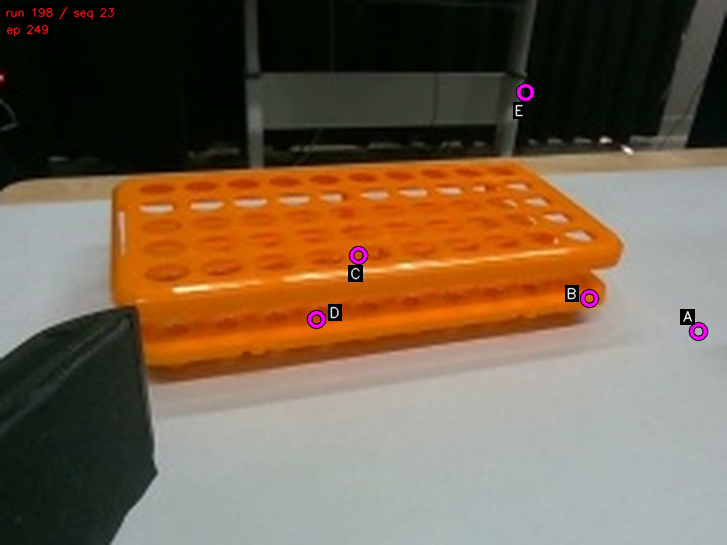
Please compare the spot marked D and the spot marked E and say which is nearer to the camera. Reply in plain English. For the spot marked D versus the spot marked E, closer to the camera is the spot marked D.
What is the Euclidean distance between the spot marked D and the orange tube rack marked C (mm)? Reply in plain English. As the crow flies, the spot marked D to the orange tube rack marked C is 36 mm.
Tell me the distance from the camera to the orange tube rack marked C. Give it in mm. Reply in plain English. Measured from the camera, the orange tube rack marked C is 307 mm away.
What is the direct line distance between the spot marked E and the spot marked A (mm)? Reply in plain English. The 3D distance between the spot marked E and the spot marked A comes to 2192 mm.
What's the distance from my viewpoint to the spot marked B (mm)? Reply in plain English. The spot marked B is at a depth of 336 mm.
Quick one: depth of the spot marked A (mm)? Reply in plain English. Along the camera's viewing axis, the spot marked A is 350 mm out.
